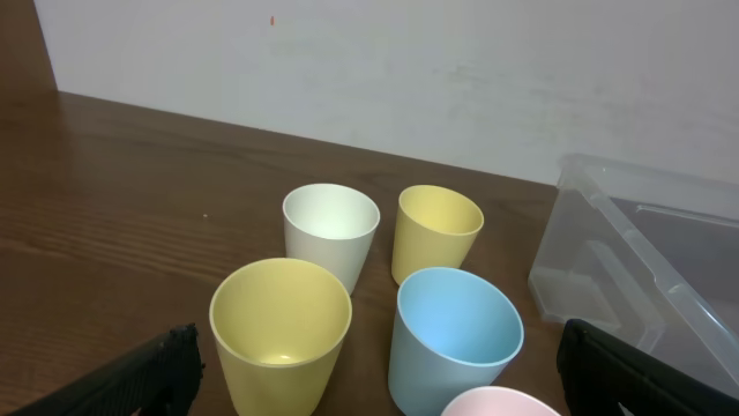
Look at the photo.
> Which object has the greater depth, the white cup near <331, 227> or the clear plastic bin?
The white cup is the more distant one.
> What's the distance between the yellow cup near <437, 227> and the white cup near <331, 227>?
About 4.0 inches, straight-line.
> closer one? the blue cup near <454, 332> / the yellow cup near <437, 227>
It looks like the blue cup is nearer.
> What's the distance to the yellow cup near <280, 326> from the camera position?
I'd say 10.1 inches.
